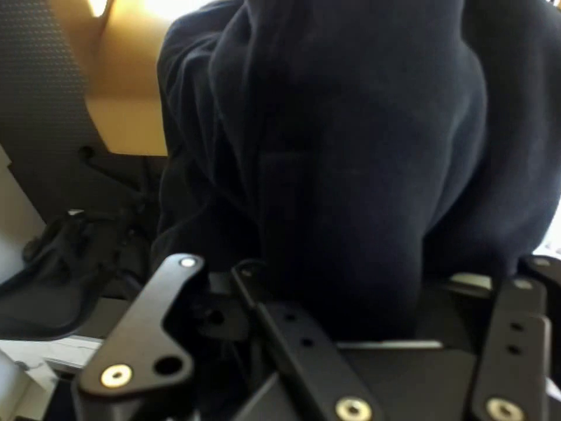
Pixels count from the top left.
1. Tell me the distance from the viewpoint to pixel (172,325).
Roughly 10.3 cm.
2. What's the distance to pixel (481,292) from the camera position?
Roughly 12.1 cm.
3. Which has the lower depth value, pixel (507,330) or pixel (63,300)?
Pixel (507,330).
